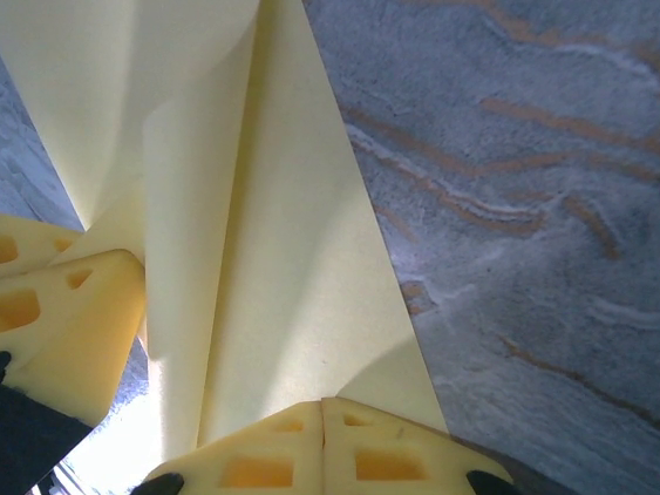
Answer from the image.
Q: Based on this photo, what's the distance between the surface at x=236, y=153 and the layered paper at pixel x=284, y=249?
A: Approx. 1.9 centimeters
Q: What is the true 3D distance from the surface at x=140, y=364 to the surface at x=544, y=9?
A: Approx. 14.6 centimeters
Q: Say the depth of the layered paper at pixel x=284, y=249.
A: Approx. 8.4 centimeters
Q: How far is the surface at x=375, y=53 from the surface at x=332, y=76?
A: Approx. 0.8 centimeters
Q: Work out how far the surface at x=140, y=364 is from the camera's viewpoint.
A: Approx. 14.8 centimeters
Q: Give me the depth of the surface at x=75, y=278.
A: Approx. 10.4 centimeters
Q: Are the camera and the surface at x=375, y=53 separated by more than 10 centimeters?
A: Nope
Q: In this picture, how far from the camera is the surface at x=236, y=153?
A: Approx. 8.2 centimeters
